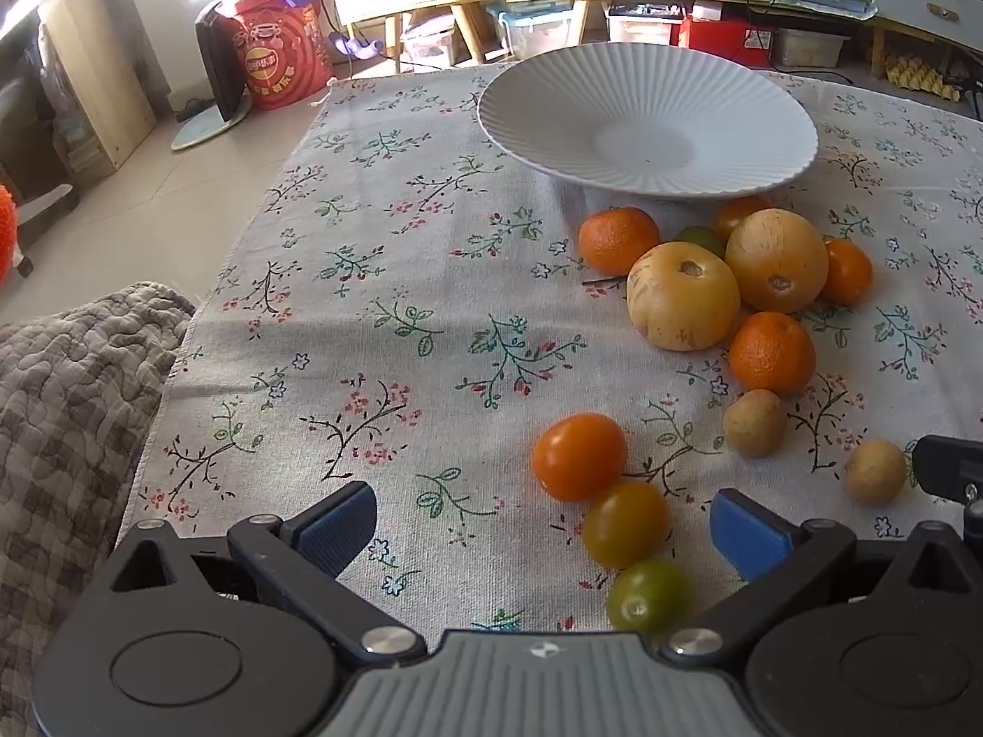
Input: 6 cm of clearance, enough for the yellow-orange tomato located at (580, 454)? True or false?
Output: True
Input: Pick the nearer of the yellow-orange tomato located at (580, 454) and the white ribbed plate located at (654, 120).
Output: The yellow-orange tomato
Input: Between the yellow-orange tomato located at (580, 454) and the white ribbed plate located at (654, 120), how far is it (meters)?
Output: 0.260 m
